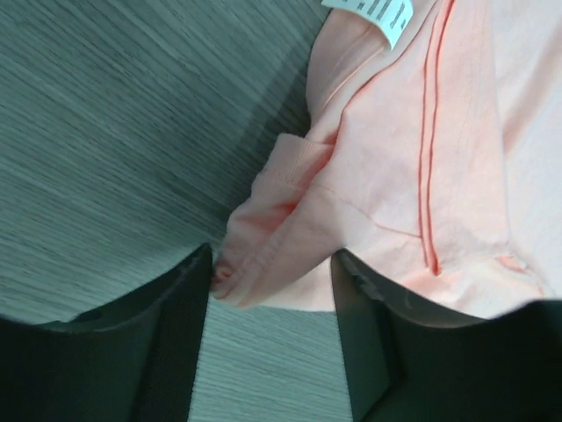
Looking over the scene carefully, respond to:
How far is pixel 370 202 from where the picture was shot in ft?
0.54

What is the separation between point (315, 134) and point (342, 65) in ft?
0.10

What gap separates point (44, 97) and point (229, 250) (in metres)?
0.08

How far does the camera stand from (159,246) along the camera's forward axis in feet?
0.48

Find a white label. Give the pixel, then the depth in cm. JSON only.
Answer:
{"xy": [374, 13], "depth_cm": 13.4}

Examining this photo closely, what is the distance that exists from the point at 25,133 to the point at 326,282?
12.7cm

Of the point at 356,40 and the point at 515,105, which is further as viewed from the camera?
the point at 515,105

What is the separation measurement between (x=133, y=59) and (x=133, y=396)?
0.11 metres

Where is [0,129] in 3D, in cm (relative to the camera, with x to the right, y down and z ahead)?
(-9.1, -2.7, 11.0)

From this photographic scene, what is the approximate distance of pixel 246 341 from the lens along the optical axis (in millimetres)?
187

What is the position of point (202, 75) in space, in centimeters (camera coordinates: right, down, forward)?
(-3.1, -5.3, 13.2)

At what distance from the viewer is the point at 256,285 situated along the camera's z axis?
0.13 meters

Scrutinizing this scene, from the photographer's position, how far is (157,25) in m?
0.12

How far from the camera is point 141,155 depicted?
0.13 metres

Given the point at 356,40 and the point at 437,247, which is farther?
the point at 437,247

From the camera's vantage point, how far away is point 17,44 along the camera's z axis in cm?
10.5

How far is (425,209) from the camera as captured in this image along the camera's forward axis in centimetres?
19.6

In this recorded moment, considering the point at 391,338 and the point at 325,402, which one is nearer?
the point at 391,338
